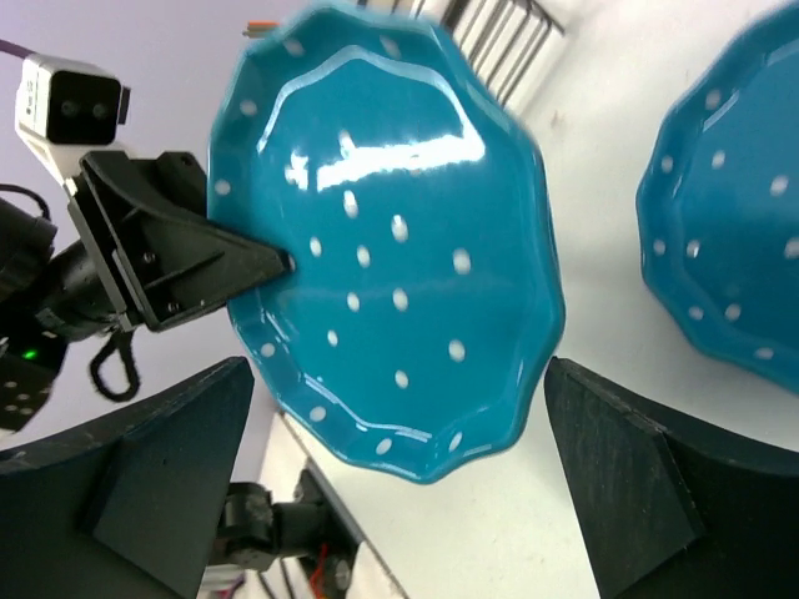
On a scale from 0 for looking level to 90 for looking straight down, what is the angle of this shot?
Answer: 29°
